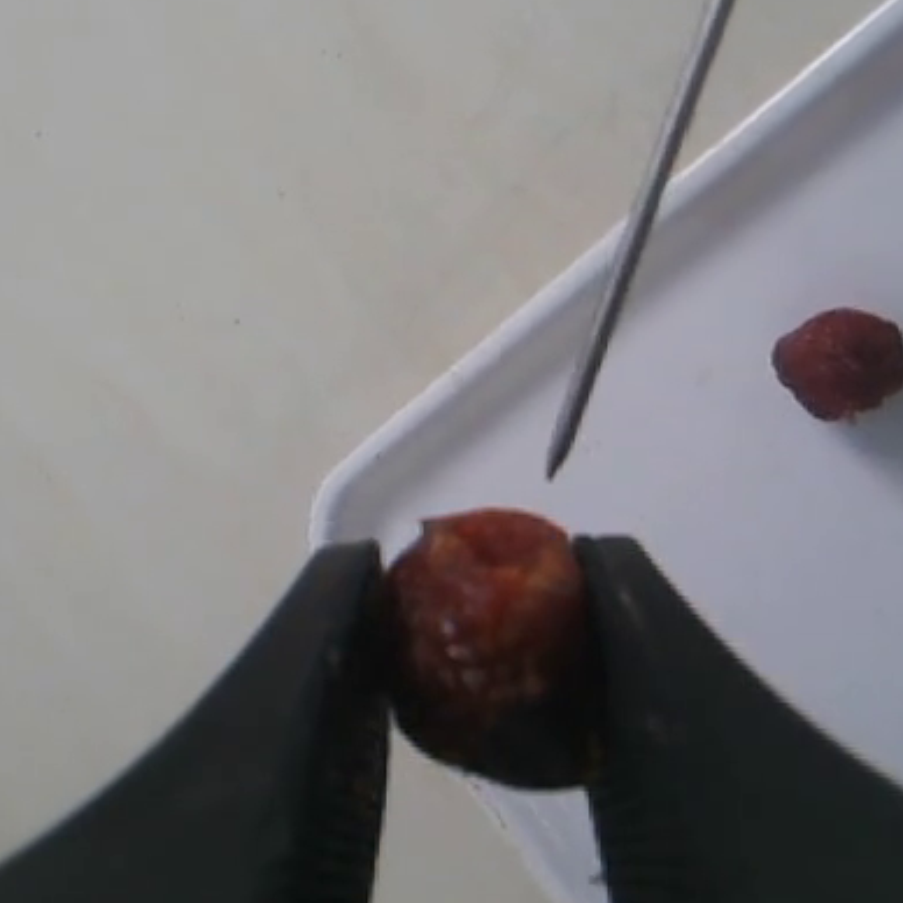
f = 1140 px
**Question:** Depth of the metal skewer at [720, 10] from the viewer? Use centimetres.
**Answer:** Somewhere near 27.7 cm.

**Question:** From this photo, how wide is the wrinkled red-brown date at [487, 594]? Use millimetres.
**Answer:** 18 mm, roughly.

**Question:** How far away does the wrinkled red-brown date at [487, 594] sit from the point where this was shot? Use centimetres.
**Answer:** The wrinkled red-brown date at [487, 594] sits about 10.2 cm away.

